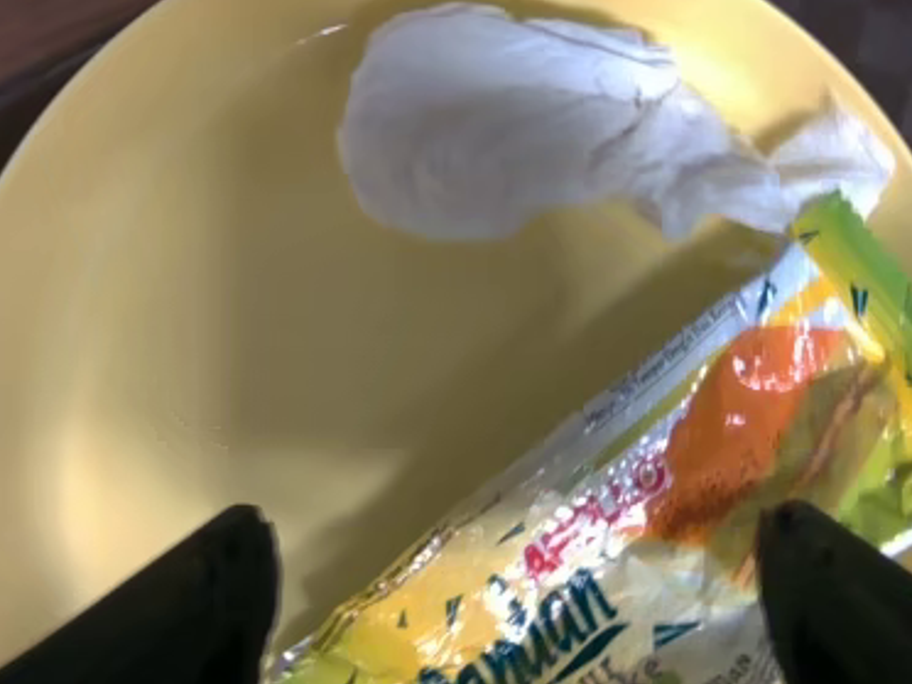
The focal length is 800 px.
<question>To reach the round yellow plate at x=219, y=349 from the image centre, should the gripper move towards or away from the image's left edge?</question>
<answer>towards</answer>
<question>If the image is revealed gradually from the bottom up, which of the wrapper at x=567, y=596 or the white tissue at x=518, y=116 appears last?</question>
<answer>the white tissue</answer>
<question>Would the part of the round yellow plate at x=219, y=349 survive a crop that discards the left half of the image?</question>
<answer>no</answer>
